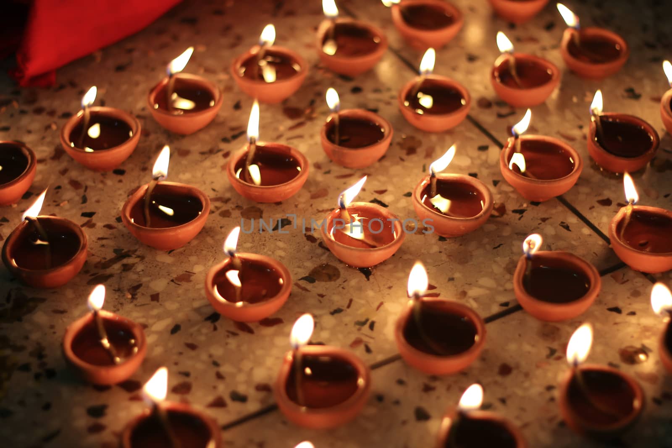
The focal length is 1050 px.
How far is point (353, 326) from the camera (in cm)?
72.4
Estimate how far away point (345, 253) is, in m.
0.745
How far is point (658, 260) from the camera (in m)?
0.735
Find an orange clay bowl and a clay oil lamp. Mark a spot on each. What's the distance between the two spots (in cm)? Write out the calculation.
Orange clay bowl: at (322, 413), depth ~ 64.6 cm
Clay oil lamp: at (597, 394), depth ~ 66.6 cm
Offset across the image ~ 17.4 cm
Depth offset = 66.6 - 64.6 = 2.0 cm
Straight-line distance = sqrt(offset across the image**2 + depth offset**2) = sqrt(17.4**2 + 2.0**2) = 17.5 cm
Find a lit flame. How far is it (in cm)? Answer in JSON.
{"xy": [580, 344], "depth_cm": 66.9}
